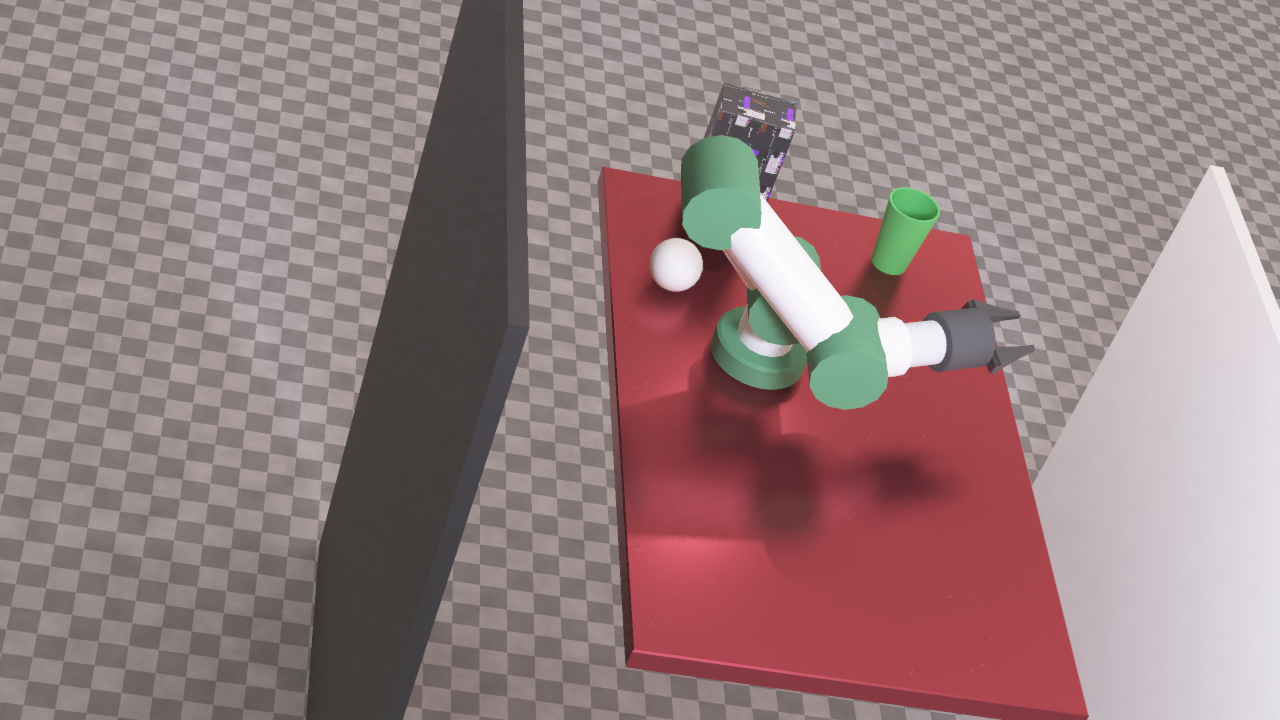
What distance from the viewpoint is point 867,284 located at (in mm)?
2949

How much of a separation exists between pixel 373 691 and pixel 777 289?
0.650 metres

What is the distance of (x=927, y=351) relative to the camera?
2659mm

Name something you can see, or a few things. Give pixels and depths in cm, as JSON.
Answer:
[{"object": "ball", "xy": [676, 264], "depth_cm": 278.1}]

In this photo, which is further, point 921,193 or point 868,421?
point 921,193

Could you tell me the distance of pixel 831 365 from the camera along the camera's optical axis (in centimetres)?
258.5

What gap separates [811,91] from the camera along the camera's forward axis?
4785 millimetres

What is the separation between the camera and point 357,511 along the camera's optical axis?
301.1cm

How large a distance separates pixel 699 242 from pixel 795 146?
2065 mm

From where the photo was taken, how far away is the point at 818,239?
9.818 ft

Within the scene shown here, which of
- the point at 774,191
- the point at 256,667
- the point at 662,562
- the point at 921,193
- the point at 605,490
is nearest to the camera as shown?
the point at 662,562

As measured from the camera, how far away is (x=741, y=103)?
2.854 m

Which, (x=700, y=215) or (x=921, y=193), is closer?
(x=700, y=215)

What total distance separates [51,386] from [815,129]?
1.794 meters

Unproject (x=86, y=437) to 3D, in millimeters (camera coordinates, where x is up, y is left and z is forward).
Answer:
(-121, 863, 3503)

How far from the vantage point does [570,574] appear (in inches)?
140.52

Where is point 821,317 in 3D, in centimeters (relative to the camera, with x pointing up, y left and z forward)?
(4.9, -21.0, 259.6)

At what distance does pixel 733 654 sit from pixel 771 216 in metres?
0.519
